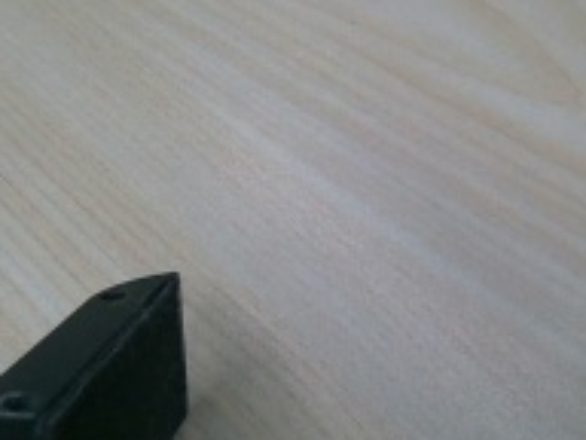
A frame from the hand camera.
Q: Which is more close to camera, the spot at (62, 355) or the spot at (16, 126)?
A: The spot at (62, 355) is in front.
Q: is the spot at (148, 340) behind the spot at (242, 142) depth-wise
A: no
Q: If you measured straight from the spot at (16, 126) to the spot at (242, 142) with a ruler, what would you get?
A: Best guess: 1.8 inches.
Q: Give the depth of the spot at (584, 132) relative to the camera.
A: 5.0 inches from the camera.
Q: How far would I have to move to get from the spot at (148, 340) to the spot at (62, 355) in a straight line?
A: It's about 0.5 inches.
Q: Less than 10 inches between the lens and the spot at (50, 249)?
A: yes
